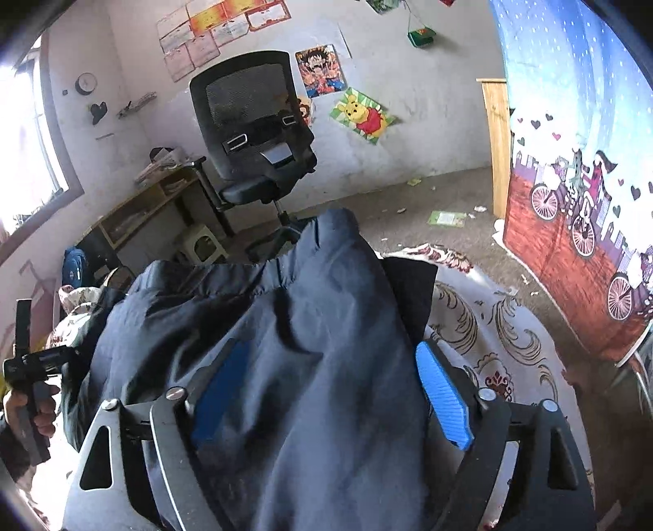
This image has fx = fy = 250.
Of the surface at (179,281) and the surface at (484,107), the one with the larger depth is the surface at (484,107).
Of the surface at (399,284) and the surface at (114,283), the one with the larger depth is the surface at (114,283).
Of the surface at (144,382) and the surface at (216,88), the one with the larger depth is the surface at (216,88).
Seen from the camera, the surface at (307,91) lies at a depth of 130.5 cm.
